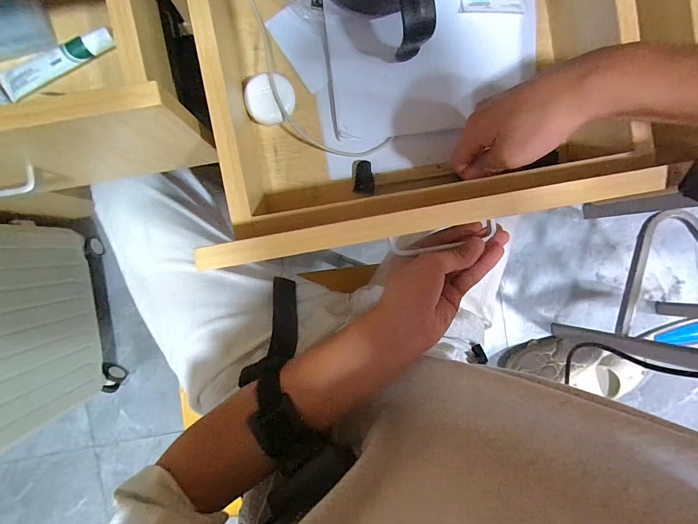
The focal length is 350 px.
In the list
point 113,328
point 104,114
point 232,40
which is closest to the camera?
point 104,114

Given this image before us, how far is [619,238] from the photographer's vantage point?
102.0 cm

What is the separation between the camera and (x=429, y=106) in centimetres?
35.4

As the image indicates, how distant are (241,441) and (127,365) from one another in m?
0.871

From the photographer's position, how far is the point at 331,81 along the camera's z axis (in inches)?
13.93

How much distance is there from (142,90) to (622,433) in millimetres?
346

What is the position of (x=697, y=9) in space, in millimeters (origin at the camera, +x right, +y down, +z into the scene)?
(290, -210, 288)

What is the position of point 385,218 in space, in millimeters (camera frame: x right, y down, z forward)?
(28, -32, 258)

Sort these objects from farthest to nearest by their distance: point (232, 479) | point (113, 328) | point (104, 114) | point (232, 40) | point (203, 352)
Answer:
point (113, 328) → point (203, 352) → point (232, 40) → point (232, 479) → point (104, 114)

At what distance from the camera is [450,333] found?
1.477 ft

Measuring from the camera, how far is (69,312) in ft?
2.585

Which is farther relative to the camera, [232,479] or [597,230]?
[597,230]

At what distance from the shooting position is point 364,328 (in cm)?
28.5

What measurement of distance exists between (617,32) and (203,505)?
499 millimetres

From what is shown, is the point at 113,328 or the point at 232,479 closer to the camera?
the point at 232,479

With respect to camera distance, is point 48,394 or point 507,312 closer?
point 48,394

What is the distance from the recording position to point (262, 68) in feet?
1.162

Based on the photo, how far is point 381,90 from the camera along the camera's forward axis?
35.2 cm

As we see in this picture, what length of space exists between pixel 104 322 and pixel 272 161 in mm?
834

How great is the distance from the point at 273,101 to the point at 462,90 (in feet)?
0.623

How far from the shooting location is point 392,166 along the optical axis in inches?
14.37

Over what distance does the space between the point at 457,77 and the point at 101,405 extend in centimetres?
114.3

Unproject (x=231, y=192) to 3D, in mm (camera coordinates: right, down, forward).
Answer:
(-95, -56, 278)
